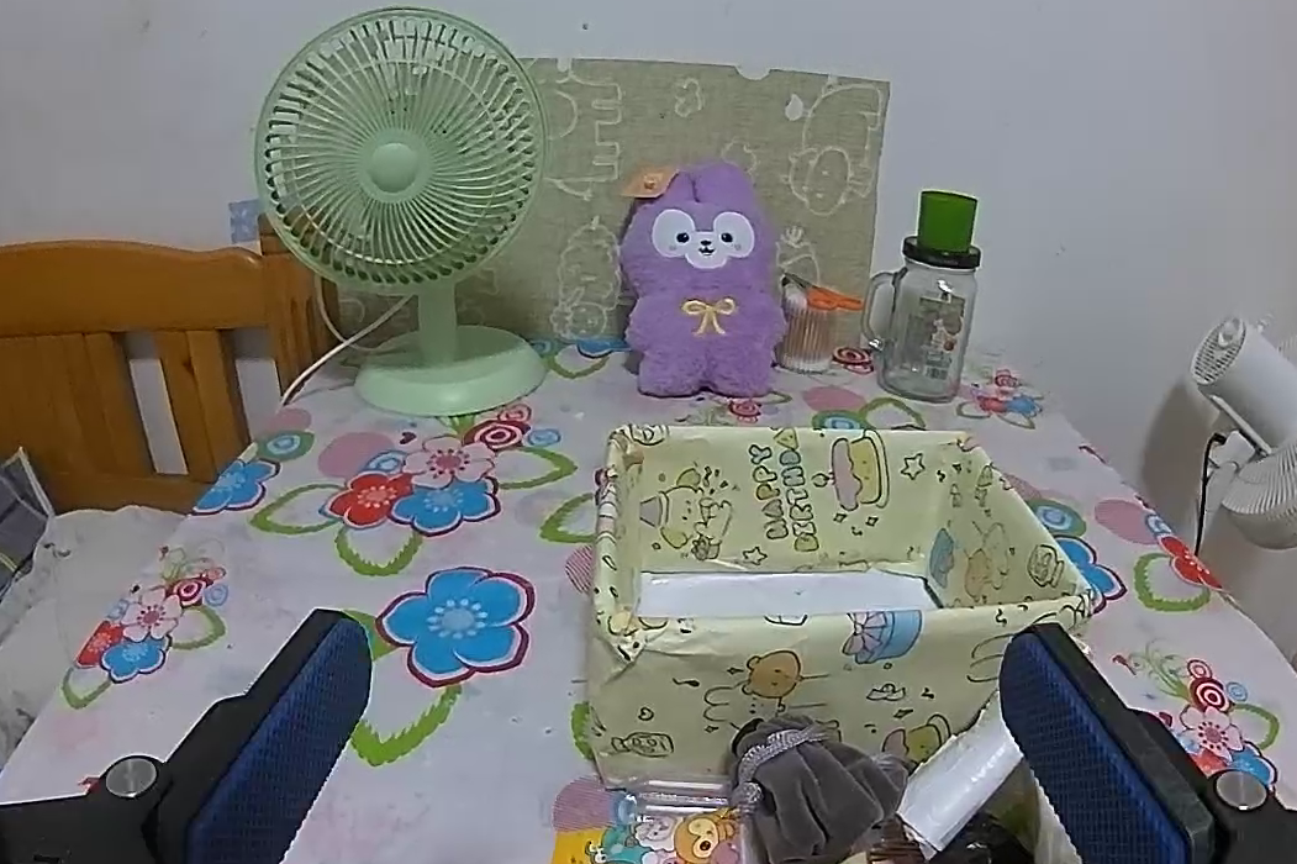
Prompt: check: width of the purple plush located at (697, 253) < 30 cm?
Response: yes

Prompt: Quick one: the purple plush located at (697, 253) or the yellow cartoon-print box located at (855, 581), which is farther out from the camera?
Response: purple plush

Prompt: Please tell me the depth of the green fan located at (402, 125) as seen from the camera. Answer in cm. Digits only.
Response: 46.7

